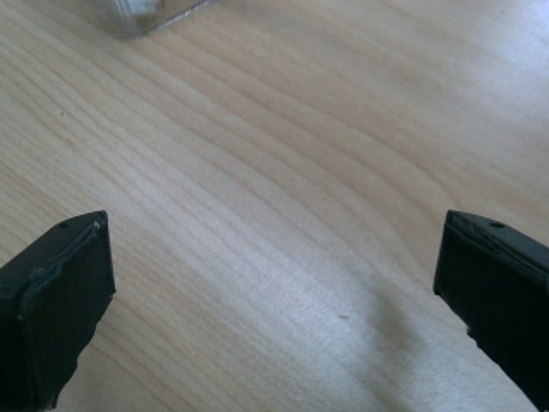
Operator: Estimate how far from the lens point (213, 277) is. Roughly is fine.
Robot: Roughly 12 centimetres from the viewpoint.
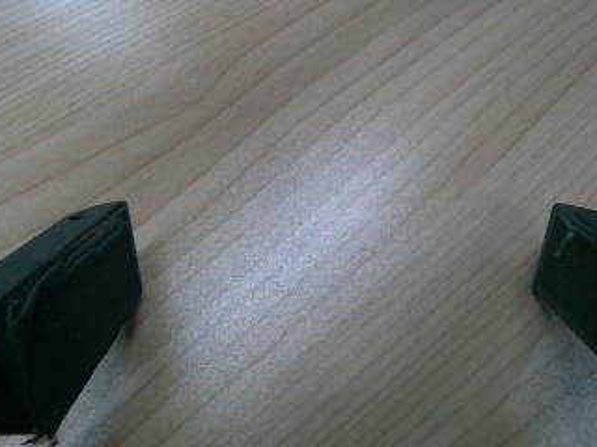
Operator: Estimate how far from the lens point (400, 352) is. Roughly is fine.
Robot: Roughly 9 centimetres from the viewpoint.
